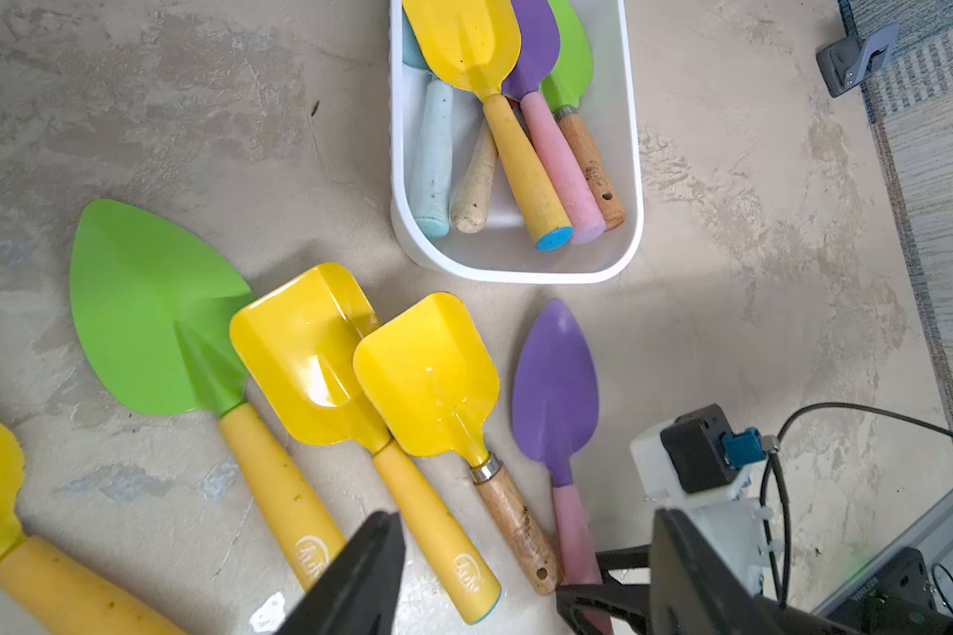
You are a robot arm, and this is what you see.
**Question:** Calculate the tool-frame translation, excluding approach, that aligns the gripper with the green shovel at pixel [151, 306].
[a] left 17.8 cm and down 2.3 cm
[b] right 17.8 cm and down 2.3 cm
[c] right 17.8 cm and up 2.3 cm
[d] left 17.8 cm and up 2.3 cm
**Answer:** [a] left 17.8 cm and down 2.3 cm

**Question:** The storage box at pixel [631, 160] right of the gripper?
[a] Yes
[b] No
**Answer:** [a] Yes

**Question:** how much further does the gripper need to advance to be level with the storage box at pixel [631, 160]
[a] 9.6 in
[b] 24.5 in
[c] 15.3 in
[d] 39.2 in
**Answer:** [a] 9.6 in

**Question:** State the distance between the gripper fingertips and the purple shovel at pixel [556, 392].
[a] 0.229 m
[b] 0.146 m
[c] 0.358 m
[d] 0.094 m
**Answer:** [a] 0.229 m

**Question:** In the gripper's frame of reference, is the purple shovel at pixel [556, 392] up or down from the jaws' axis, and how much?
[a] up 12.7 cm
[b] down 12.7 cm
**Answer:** [b] down 12.7 cm

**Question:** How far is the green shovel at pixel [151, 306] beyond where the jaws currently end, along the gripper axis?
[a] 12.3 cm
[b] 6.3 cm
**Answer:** [a] 12.3 cm

